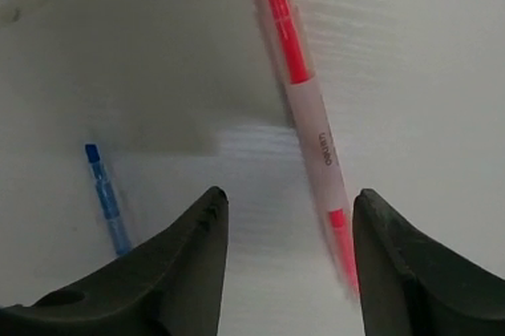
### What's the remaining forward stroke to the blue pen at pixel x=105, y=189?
It's 0.8 centimetres.

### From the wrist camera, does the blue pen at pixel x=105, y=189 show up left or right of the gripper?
Confirmed: left.

